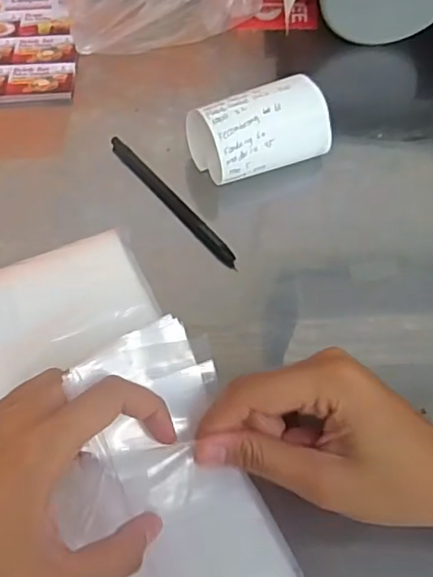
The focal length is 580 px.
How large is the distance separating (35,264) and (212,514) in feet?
0.559

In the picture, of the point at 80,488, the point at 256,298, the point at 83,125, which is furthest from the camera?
the point at 83,125

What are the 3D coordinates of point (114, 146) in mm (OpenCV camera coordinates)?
(-79, -105, 423)

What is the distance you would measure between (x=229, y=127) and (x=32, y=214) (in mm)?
142

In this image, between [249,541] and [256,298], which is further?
[256,298]

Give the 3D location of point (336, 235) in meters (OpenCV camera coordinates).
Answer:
(0.074, -0.034, 0.399)

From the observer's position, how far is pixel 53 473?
223 mm

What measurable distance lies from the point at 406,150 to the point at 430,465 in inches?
9.83

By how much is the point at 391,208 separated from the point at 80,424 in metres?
0.264

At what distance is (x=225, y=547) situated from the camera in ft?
0.882

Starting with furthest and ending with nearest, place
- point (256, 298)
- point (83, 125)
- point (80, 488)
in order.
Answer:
point (83, 125)
point (256, 298)
point (80, 488)

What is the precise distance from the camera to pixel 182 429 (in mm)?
266

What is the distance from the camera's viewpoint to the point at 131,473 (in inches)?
10.49

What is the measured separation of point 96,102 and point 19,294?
0.647 ft

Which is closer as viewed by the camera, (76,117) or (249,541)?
(249,541)

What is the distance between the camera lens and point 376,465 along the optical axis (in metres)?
0.255

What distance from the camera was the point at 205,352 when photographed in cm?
34.3

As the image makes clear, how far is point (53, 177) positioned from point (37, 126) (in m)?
0.058

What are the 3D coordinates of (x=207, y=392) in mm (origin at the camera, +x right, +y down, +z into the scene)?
(-6, 49, 271)

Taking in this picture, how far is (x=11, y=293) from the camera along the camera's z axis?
317mm

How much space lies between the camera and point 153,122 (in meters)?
0.443

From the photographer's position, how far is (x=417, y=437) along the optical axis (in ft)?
0.861
